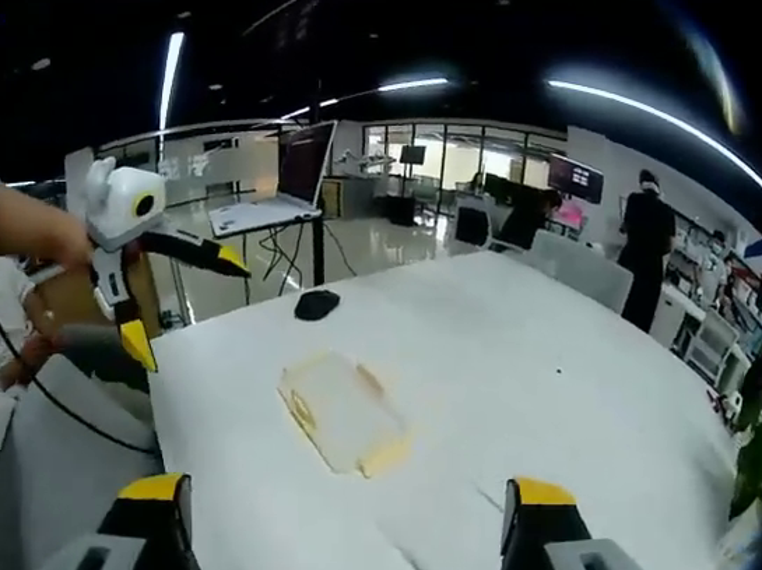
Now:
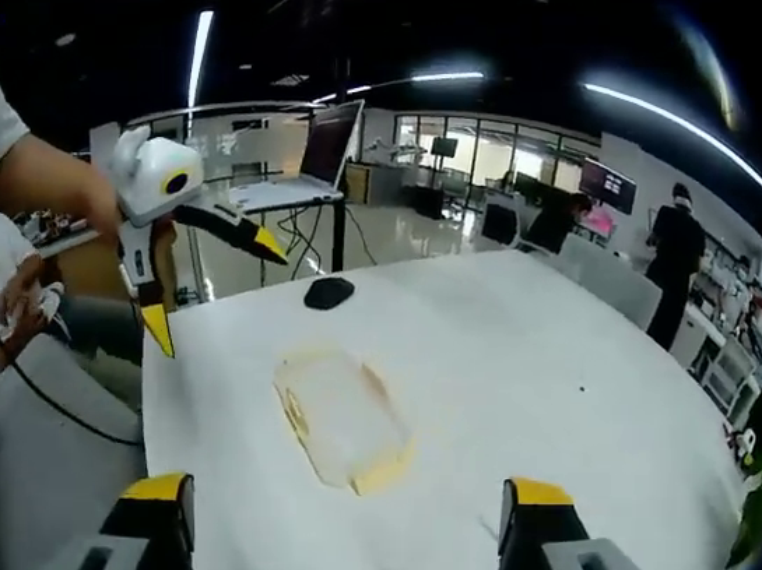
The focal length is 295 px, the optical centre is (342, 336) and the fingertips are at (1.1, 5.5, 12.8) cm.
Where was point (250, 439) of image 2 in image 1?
[262, 438]
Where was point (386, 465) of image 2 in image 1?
[388, 451]
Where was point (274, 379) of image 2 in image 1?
[279, 385]
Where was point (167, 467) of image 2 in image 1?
[176, 469]
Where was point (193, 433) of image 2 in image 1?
[207, 437]
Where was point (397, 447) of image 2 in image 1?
[397, 436]
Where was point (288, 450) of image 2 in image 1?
[297, 445]
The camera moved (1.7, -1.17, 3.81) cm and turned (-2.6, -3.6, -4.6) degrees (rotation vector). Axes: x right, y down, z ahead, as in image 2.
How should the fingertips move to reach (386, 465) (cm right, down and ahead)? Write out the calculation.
Same point in image 1: (388, 451)
Lens distortion: too large to triangulate
Depth: about 27.2 cm
Right of the camera: about 4.4 cm
Down from the camera: about 12.9 cm
Offset = (right, down, depth) - fingertips = (4.4, 12.9, 27.2) - (1.1, 5.5, 12.8) = (3.3, 7.4, 14.4) cm
Would the fingertips close on that exact spot? no
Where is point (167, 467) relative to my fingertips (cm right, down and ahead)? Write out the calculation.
Same point in image 1: (176, 469)
Lens distortion: too large to triangulate
Depth: about 24.5 cm
Right of the camera: about -18.2 cm
Down from the camera: about 13.6 cm
Offset = (right, down, depth) - fingertips = (-18.2, 13.6, 24.5) - (1.1, 5.5, 12.8) = (-19.3, 8.1, 11.7) cm
Would the fingertips close on that exact spot? no
